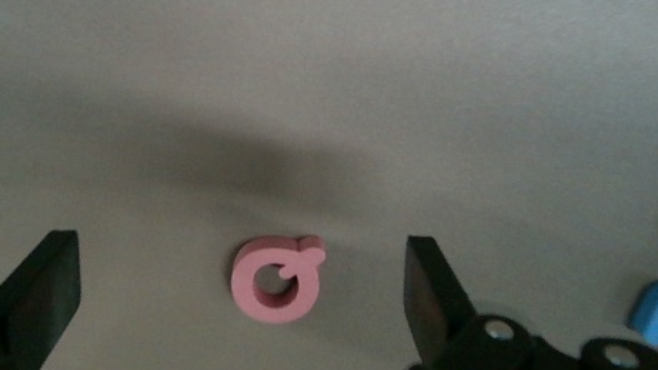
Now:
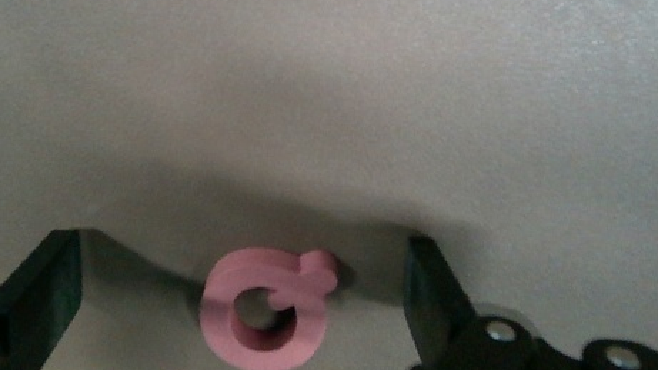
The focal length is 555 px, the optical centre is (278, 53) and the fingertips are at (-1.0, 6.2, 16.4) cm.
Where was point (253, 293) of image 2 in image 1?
[266, 268]
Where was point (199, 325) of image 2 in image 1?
[228, 293]
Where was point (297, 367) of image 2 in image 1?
[301, 317]
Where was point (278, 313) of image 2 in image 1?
[285, 280]
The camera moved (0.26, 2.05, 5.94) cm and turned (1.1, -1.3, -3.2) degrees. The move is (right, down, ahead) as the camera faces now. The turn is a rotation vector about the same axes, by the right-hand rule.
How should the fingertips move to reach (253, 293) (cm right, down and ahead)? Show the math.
Same point in image 1: (266, 268)
Lens distortion: small, but the point shifts too little to triangulate reliably
Depth ≈ 14.8 cm
Right of the camera = (x − centre x) × depth / focal length = (253 − 278) × 14.8 / 555 = -0.7 cm
Down from the camera = (y − centre y) × depth / focal length = (293 − 53) × 14.8 / 555 = 6.4 cm
Offset = (right, down, depth) − fingertips = (-0.7, 6.4, 14.8) − (-1.0, 6.2, 16.4) = (0.3, 0.2, -1.6) cm
Would the fingertips close on that exact spot? yes
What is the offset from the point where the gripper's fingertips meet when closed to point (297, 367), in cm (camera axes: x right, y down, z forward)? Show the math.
Same point in image 1: (301, 317)
Lens distortion: small
With the camera's turn undone = (301, 317) rotated by (-1.1, 1.3, 3.2) degrees = (299, 332)
Shift in y = 332 − 367 = -35 px
Pixels from centre = 332 − 53 = 279 px
Depth = (focal length × move down − pixels from centre × move ahead) / shift = (555 × 2.05 − 279 × 5.94) / (-35) = (1137.75 − 1657.26) / (-35) = -519.51 / (-35) = 14.8 cm
Right of the camera = (x − centre x) × depth / focal length = (297 − 278) × 14.8 / 555 = 0.5 cm
Down from the camera = (y − centre y) × depth / focal length = (367 − 53) × 14.8 / 555 = 8.4 cm
Offset = (right, down, depth) − fingertips = (0.5, 8.4, 14.8) − (-1.0, 6.2, 16.4) = (1.5, 2.2, -1.6) cm
Would the fingertips close on that exact spot? no
